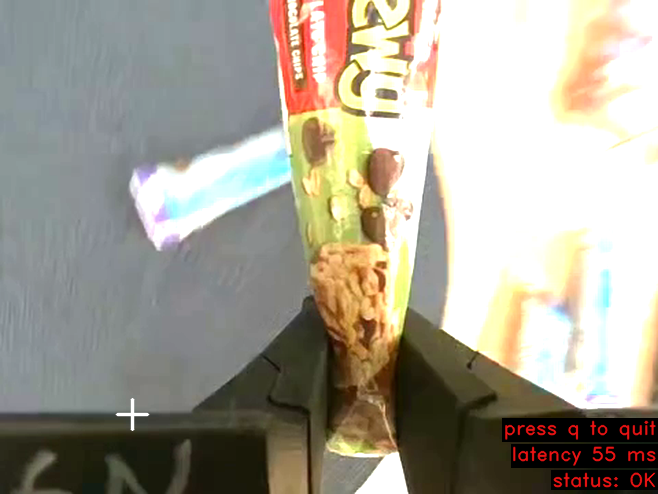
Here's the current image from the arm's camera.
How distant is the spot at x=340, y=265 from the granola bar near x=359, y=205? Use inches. 0.4 inches
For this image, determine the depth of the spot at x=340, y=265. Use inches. 3.2 inches
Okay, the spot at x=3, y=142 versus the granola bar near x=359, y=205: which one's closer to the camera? the granola bar near x=359, y=205
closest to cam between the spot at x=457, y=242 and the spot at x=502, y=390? the spot at x=502, y=390
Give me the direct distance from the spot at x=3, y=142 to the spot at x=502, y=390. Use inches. 10.3 inches
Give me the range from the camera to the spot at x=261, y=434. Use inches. 1.3 inches
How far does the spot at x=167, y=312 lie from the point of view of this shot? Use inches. 9.5 inches
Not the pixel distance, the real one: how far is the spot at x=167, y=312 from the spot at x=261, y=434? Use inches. 8.8 inches
